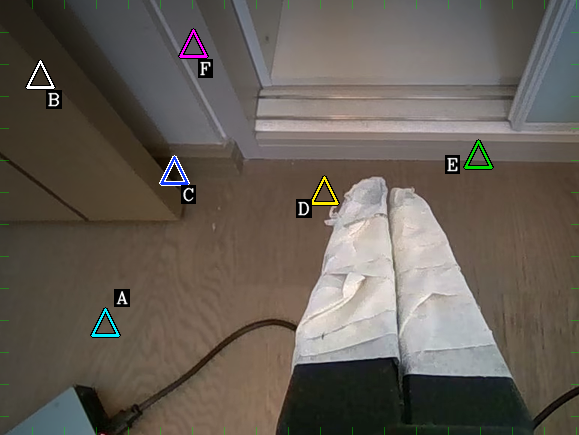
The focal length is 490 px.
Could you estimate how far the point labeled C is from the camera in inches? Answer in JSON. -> {"estimate_in": 34.0}
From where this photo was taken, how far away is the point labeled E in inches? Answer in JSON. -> {"estimate_in": 30.9}
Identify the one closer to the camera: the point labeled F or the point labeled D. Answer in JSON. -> {"estimate": "point labeled F"}
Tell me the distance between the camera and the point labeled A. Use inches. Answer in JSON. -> {"estimate_in": 30.5}
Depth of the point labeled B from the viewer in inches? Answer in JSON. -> {"estimate_in": 19.3}
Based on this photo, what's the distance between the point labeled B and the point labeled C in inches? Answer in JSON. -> {"estimate_in": 14.9}
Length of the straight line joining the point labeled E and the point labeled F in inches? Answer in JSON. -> {"estimate_in": 18.7}
